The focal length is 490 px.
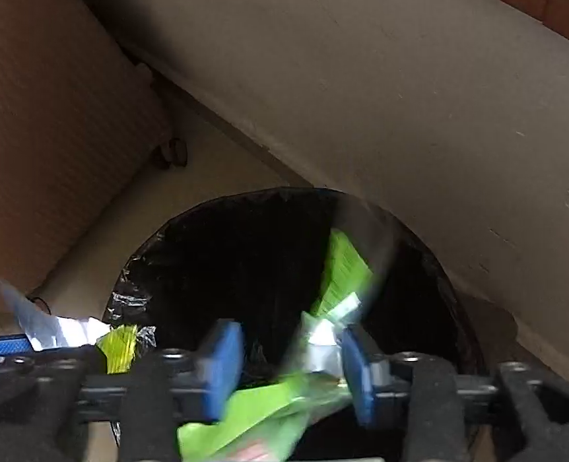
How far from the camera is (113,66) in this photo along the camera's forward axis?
68.0 centimetres

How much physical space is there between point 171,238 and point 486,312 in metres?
0.400

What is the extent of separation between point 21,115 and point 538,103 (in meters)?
0.629

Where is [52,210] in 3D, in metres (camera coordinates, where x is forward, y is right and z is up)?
(0.753, -0.384, 0.032)

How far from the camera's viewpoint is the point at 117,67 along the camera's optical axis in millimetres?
689

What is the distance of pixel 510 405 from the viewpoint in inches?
2.97

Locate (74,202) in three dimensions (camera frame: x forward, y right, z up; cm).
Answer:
(78.2, -35.6, 4.5)

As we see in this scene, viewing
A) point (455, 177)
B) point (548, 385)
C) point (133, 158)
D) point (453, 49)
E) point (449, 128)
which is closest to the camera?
point (548, 385)

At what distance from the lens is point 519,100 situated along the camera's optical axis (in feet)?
0.838

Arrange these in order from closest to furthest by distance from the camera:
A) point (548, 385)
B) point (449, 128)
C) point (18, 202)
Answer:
point (548, 385) < point (449, 128) < point (18, 202)

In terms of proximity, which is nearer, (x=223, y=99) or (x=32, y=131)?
(x=32, y=131)

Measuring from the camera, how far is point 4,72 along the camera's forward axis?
1.780 feet

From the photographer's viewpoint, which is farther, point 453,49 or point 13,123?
point 13,123

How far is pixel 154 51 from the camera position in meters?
0.783

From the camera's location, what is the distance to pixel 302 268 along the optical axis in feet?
1.531

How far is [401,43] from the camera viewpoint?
299 mm

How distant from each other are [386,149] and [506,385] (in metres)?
0.405

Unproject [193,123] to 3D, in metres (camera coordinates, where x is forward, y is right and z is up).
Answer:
(0.924, -0.175, 0.206)

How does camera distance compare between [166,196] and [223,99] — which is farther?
[166,196]

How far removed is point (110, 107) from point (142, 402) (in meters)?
0.731

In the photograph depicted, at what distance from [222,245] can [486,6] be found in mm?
308

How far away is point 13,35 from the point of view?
1.705ft

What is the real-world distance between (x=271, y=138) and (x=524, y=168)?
46.8cm
